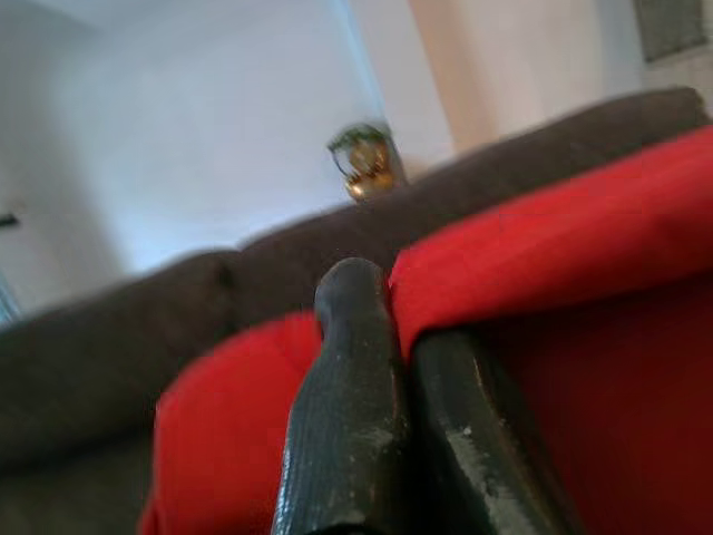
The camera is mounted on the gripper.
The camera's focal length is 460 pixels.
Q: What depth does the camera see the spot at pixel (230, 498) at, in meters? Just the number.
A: 0.085
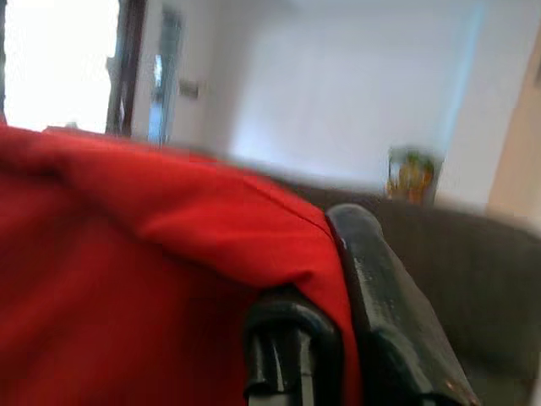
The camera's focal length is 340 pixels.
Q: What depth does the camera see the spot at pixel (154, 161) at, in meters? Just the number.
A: 0.070
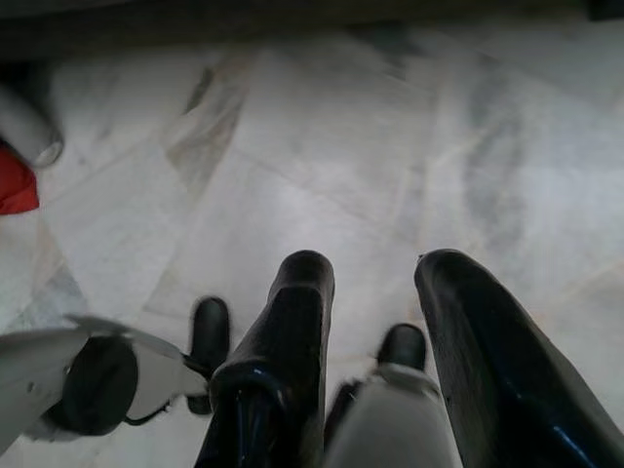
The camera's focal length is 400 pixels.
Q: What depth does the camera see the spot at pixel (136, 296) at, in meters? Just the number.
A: 0.728
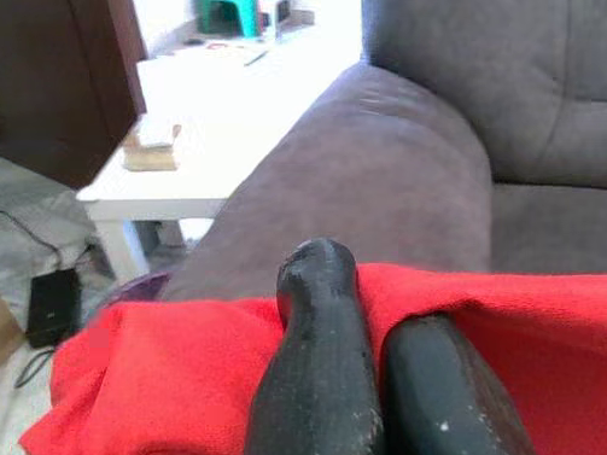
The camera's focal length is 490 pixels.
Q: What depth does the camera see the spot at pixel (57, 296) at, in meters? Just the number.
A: 1.106
